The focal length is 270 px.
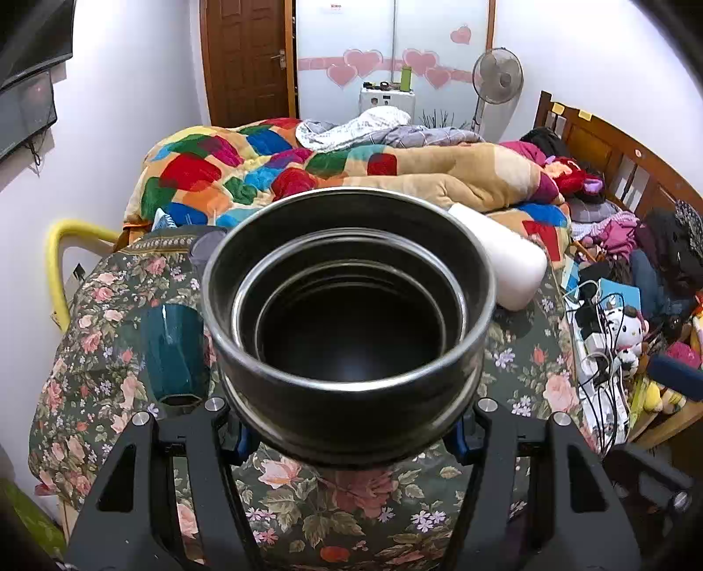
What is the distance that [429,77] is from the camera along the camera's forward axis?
1.556 m

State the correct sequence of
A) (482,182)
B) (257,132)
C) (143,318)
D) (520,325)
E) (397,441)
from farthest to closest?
(257,132) > (482,182) > (520,325) > (143,318) > (397,441)

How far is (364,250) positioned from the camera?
0.120 meters

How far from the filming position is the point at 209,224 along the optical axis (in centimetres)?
53.0

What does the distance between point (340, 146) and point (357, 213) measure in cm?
77.0

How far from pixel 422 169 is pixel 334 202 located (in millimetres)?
637

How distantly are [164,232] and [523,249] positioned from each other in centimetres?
64.9

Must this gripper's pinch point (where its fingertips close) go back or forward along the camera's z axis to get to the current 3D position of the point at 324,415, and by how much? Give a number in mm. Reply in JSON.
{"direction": "back", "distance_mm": 76}

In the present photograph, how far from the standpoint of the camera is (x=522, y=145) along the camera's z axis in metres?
1.060

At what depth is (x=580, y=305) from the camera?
0.514 metres

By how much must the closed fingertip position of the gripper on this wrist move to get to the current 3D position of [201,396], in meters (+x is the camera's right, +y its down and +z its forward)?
(-0.144, 0.074, 0.082)

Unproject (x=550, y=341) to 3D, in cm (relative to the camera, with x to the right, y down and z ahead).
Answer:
(24.6, 7.2, 26.3)

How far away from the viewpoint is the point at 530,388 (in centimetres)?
22.9

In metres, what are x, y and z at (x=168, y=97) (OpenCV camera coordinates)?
(-1.470, -1.492, 1.395)

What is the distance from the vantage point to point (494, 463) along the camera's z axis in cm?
4.9

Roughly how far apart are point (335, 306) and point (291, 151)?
2.546ft

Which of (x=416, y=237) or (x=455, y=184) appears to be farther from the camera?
(x=455, y=184)

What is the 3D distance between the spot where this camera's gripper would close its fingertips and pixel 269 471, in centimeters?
15.6

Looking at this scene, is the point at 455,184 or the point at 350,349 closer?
the point at 350,349

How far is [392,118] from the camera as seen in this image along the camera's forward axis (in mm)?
831

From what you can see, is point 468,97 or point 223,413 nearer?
point 223,413

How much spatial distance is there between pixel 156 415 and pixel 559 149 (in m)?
1.548

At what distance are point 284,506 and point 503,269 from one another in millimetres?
310

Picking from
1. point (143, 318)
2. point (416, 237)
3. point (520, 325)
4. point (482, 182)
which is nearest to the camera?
point (416, 237)

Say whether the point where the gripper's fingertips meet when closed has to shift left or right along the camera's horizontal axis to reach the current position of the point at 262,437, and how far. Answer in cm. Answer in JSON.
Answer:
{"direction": "left", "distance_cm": 2.6}

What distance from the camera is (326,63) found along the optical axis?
147.3 centimetres

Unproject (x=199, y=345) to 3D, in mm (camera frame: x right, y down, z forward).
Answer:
(-150, 61, 231)
